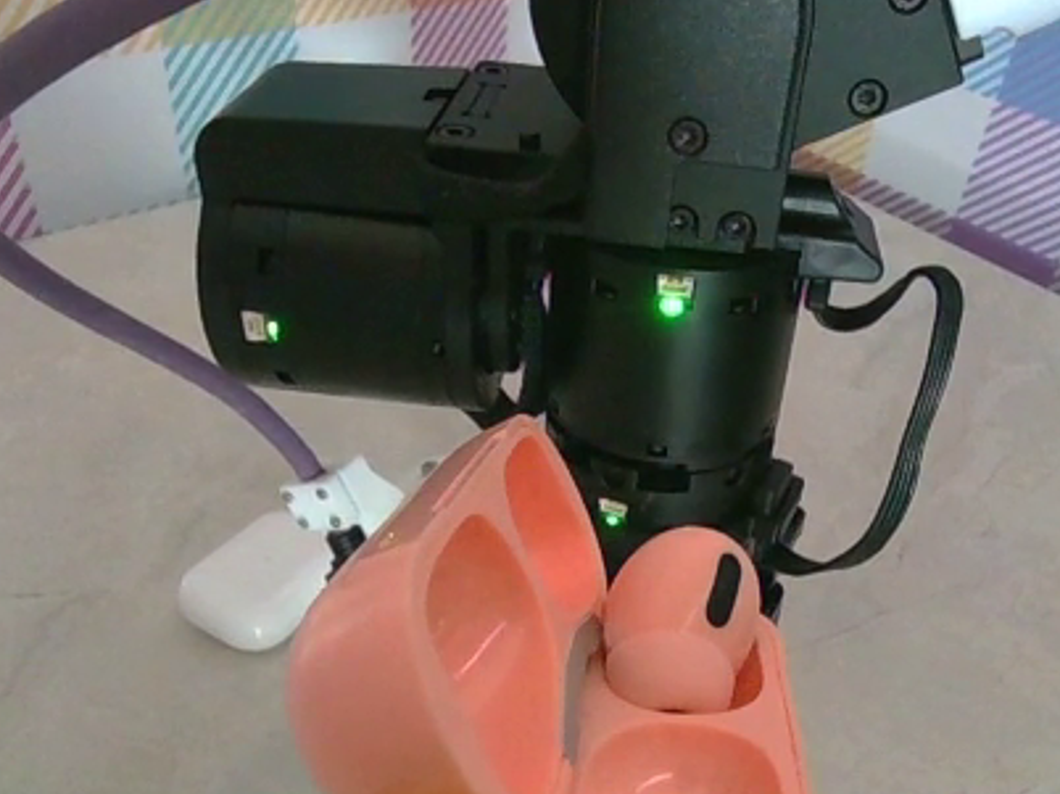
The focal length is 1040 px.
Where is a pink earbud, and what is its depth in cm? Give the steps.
Position in the image: (684, 602)
Endpoints: (605, 619), (758, 619)
Size in pixels = 758 - 605 = 153 px
Real size ~ 1.5 cm
Distance from the camera = focal length * real size / size in pixels = 1040 * 1.5 / 153 = 10.2 cm
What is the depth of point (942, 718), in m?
0.39
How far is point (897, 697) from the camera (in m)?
0.40
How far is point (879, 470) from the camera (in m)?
0.51
